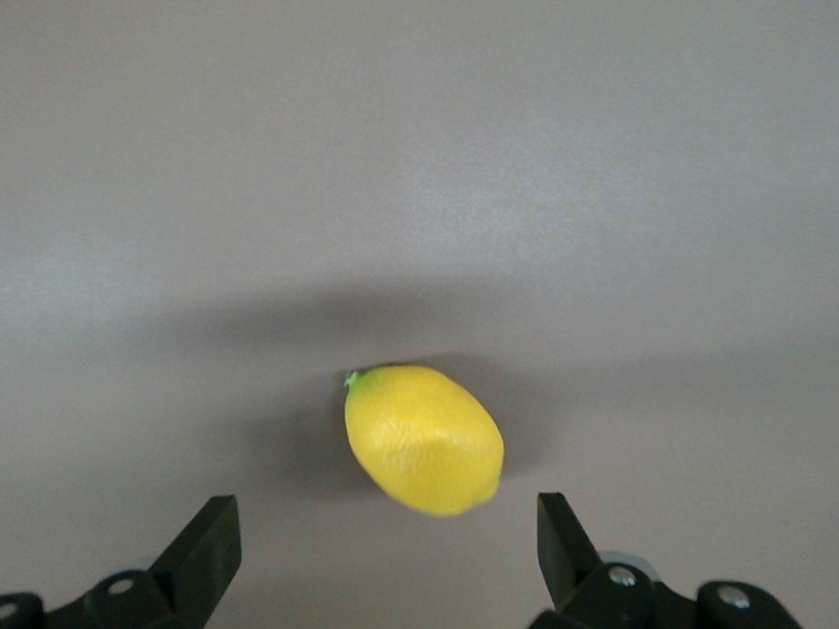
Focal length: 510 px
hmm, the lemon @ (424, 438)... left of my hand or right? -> right
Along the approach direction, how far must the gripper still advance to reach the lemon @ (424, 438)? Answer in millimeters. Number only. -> 74
